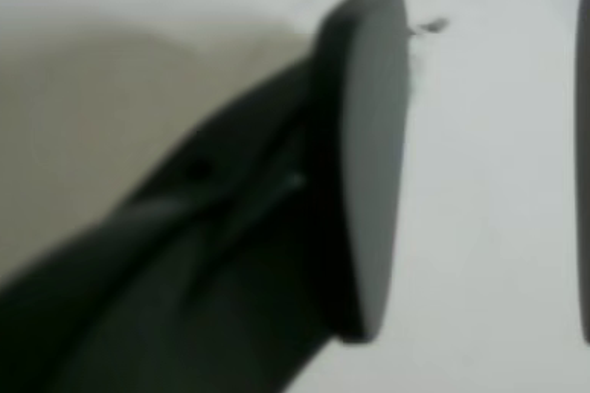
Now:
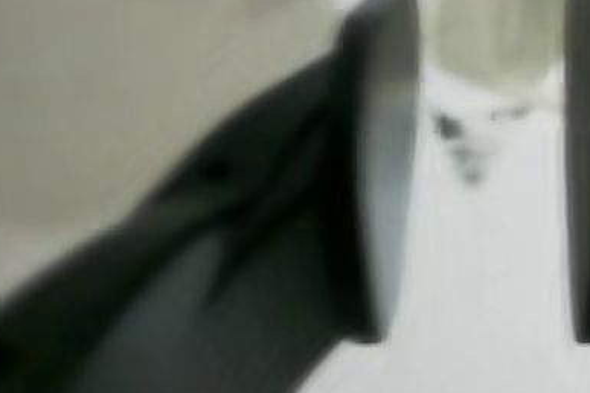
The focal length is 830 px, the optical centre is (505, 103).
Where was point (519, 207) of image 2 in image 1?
[429, 107]
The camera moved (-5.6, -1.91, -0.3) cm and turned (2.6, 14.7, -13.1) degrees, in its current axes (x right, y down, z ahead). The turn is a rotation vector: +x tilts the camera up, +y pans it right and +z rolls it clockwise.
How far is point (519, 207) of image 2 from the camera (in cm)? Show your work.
Same point in image 1: (429, 107)
Lens distortion: small
Without the rotation = (429, 107) rotated by (-2.6, -14.7, 13.1) degrees = (203, 102)
Parallax in x = 203 − 519 = -316 px
Pixels from centre = 203 − 505 = -302 px
Depth = (focal length × move right − pixels from centre × move ahead) / parallax = (830 × (-5.6) − (-302) × (-0.3)) / (-316) = (-4648 − 90.6) / (-316) = -4738.6 / (-316) = 15.0 cm
